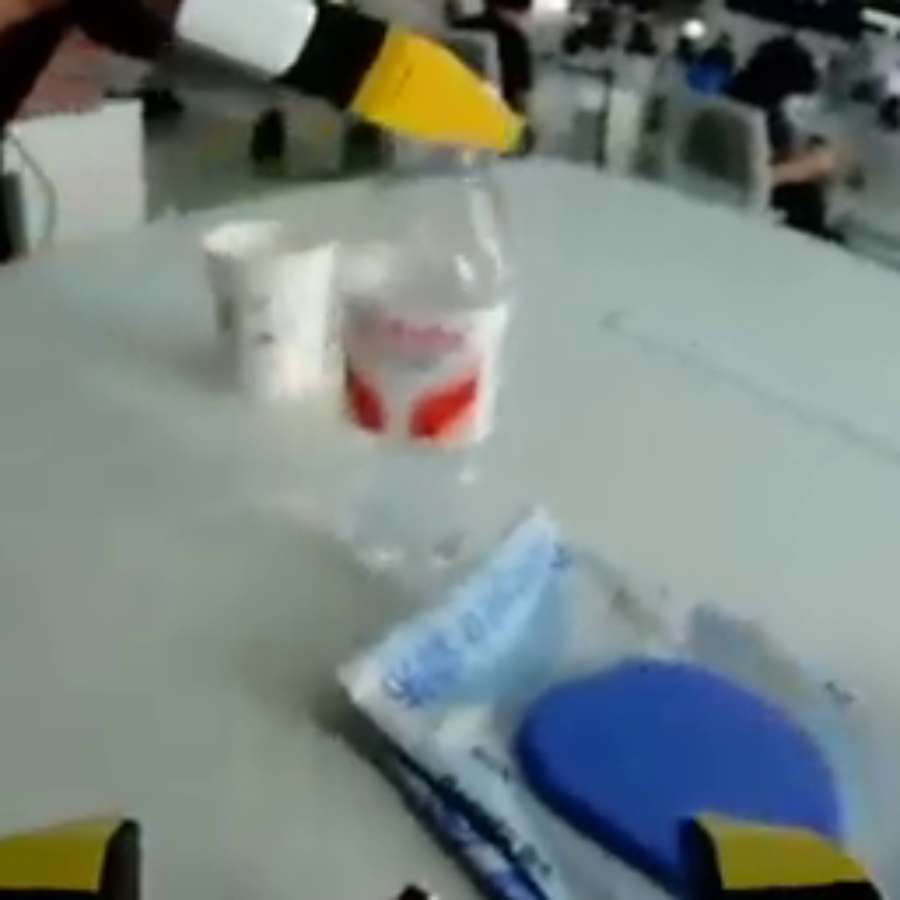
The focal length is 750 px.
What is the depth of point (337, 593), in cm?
27.5
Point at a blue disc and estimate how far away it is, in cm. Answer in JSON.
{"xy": [646, 744], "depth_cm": 20.8}
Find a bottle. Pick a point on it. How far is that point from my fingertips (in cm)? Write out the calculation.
Where the fingertips would meet: at (461, 807), depth ~ 12.8 cm
Bottle: at (421, 271), depth ~ 20.9 cm
Forward = object depth - fingertip depth = 20.9 - 12.8 = 8.1 cm
Right of the fingertips ~ -0.5 cm
Down from the fingertips ~ -12.3 cm
Total distance = sqrt(forward**2 + right**2 + down**2) = sqrt(8.1**2 + (-0.5)**2 + (-12.3)**2) = 14.7 cm
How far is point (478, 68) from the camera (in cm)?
240.4
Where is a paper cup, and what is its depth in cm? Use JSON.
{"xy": [271, 306], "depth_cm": 36.4}
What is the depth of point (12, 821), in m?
0.184
